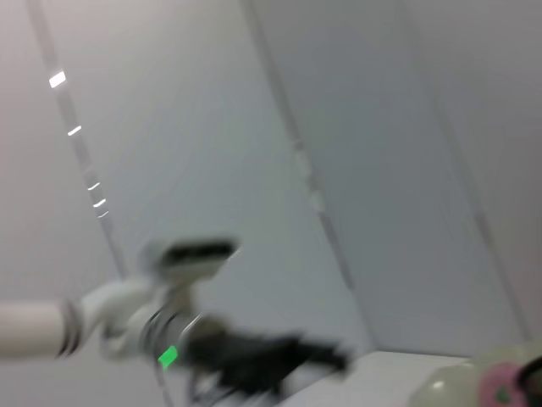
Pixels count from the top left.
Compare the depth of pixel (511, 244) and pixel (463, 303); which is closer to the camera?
Between pixel (511, 244) and pixel (463, 303), the one closer to the camera is pixel (511, 244).

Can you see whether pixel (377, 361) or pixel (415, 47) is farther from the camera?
Of pixel (377, 361) and pixel (415, 47), the one sitting further away is pixel (377, 361).

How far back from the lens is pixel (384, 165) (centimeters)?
Relative to the camera, pixel (384, 165) sits at a depth of 83.8 centimeters.

